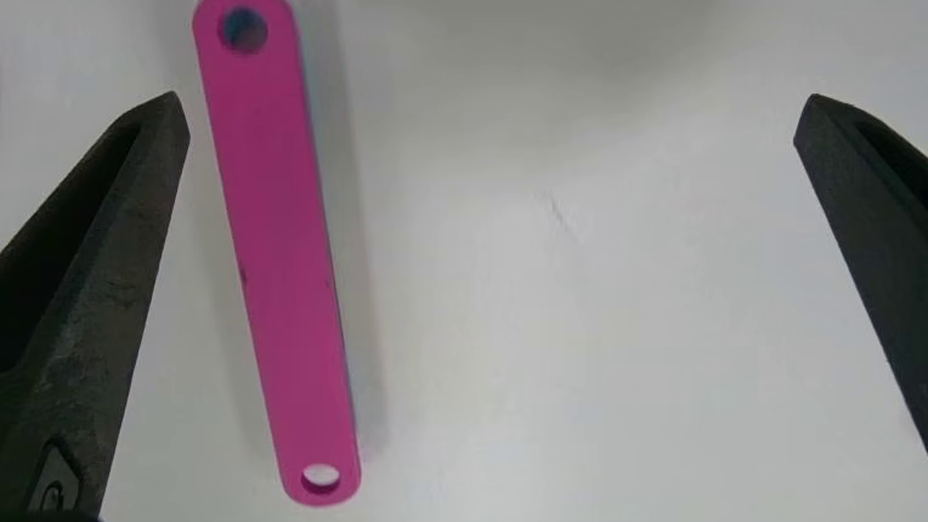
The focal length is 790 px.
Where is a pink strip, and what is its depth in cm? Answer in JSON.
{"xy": [244, 26], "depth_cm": 15.9}
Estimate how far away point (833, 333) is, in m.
0.198
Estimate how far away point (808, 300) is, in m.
0.194
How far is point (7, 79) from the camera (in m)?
0.165
